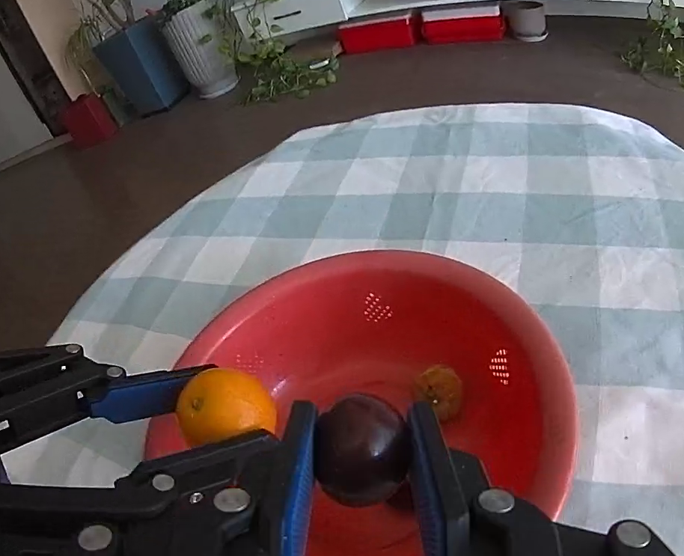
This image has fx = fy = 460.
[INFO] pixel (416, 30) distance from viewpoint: 72.7 in.
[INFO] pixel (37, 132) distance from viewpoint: 112.2 in.
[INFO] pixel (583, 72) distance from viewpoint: 53.7 in.
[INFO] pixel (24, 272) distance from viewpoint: 67.6 in.
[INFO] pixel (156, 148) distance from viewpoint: 79.3 in.
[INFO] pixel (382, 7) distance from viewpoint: 67.9 in.
